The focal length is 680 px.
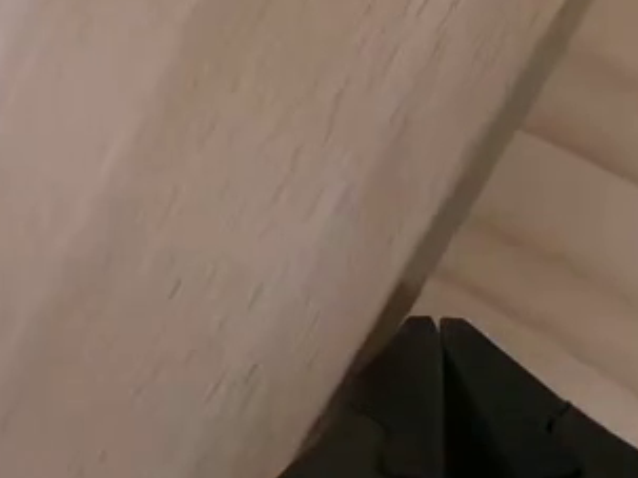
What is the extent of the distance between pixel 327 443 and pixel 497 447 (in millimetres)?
18

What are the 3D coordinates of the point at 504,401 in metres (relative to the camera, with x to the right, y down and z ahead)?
(0.021, 0.018, 0.075)

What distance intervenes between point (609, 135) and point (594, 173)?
0.043 ft

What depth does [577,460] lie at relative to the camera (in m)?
0.061

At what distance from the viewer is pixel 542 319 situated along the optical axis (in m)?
0.217

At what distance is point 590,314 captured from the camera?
210mm

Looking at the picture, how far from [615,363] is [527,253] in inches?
1.74

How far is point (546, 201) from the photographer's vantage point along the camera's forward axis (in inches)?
8.66

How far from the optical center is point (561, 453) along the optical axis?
0.206 ft

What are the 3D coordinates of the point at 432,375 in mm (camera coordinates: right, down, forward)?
(14, 17, 82)

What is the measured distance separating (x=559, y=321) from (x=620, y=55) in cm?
8.9

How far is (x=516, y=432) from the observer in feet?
0.223

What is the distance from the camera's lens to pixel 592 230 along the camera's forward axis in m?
0.212

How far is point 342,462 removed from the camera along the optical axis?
0.063 meters

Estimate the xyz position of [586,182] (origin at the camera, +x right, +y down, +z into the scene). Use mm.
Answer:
(87, -18, 215)

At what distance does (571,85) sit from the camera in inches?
8.66

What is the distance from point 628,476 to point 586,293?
16.4 centimetres
